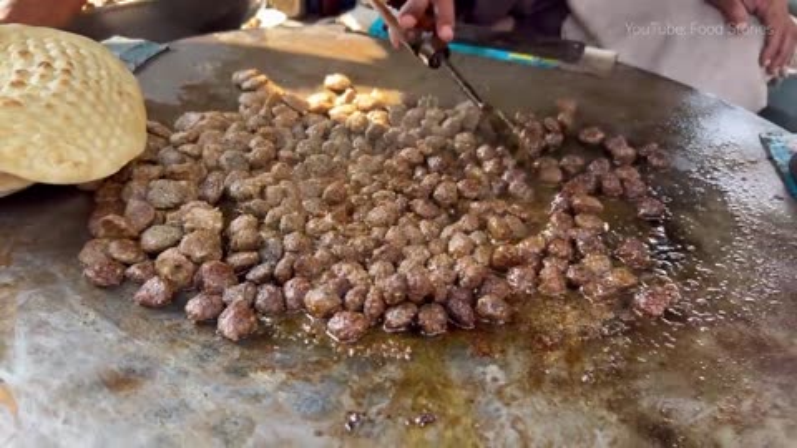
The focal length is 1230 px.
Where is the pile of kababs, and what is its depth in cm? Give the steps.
Pixel: (369, 214)
Edge pixels: (95, 209), (663, 214)
Apparent size = √((663 - 95)² + (214 - 209)²) = 568 px
Actual size ≈ 70.0 cm
Depth = focal length × actual size / apparent size = 1230 × 70.0 / 568 = 151.6 cm
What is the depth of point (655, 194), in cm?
161.2
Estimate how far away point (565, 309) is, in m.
1.404
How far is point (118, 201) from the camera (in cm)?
151.4
